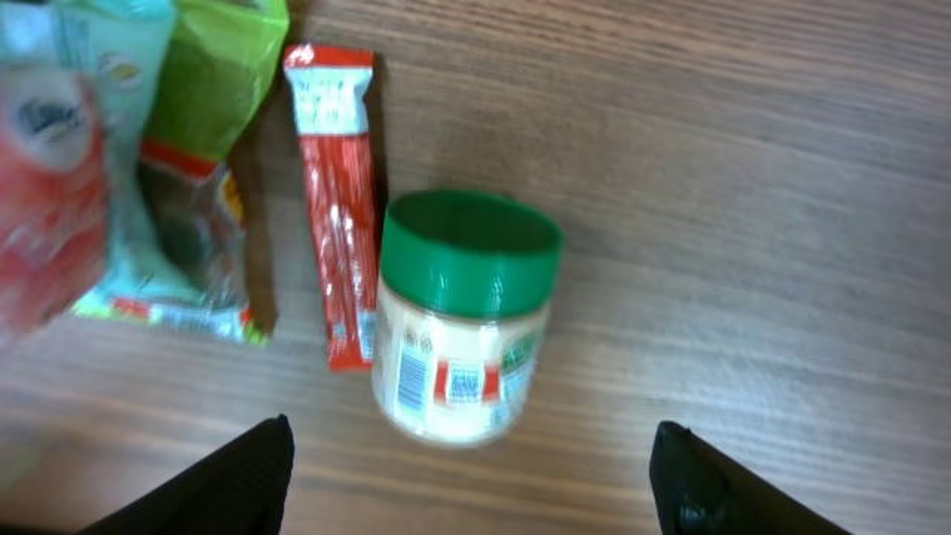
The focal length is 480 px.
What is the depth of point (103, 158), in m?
0.157
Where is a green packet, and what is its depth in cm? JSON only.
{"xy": [223, 57], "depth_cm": 17.8}
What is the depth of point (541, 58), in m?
0.184
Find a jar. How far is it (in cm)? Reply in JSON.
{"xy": [470, 257], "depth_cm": 15.1}
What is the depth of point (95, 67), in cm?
15.5
